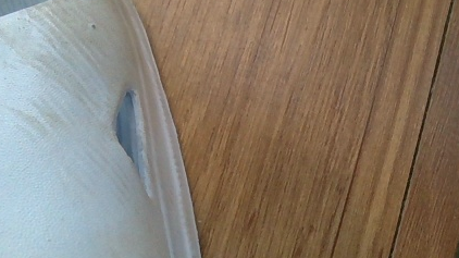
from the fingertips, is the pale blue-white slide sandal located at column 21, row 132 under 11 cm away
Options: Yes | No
Yes

